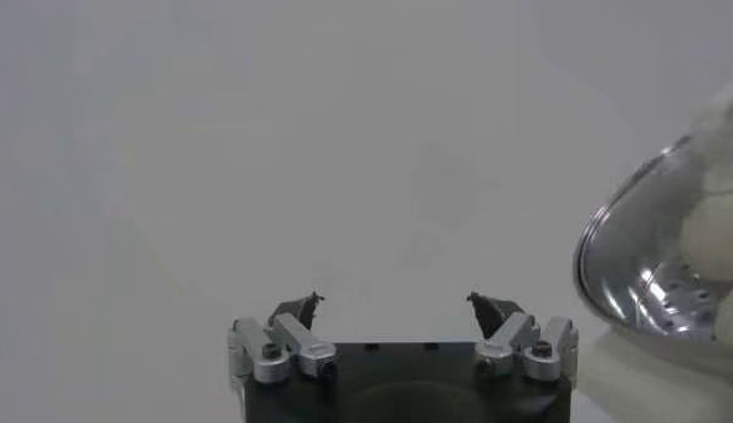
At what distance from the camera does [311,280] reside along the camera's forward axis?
534 millimetres

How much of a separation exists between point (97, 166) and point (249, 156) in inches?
7.41

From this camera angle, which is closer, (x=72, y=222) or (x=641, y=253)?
(x=641, y=253)

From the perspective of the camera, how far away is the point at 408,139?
1.707ft

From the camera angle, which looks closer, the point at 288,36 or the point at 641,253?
the point at 641,253

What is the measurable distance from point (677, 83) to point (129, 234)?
0.730 metres

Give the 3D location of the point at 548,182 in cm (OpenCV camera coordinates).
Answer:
(23.8, -3.8, 52.9)

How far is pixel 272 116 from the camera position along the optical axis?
1.683ft

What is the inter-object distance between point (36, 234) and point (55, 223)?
2.7 centimetres

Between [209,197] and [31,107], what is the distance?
23.8cm

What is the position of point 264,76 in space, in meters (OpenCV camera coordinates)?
(-0.127, -0.168, 0.508)

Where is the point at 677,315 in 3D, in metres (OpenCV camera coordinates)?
(0.214, 0.071, 0.275)

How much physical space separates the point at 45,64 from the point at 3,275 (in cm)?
26.8

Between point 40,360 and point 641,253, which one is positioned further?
point 40,360

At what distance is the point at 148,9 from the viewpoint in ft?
1.627

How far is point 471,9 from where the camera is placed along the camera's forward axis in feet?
1.660

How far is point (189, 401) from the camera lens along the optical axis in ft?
1.780

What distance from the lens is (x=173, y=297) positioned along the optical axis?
0.529 meters

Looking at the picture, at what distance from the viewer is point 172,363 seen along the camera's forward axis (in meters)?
0.537

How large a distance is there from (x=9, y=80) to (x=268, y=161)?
0.324m

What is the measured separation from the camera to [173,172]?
1.690 feet
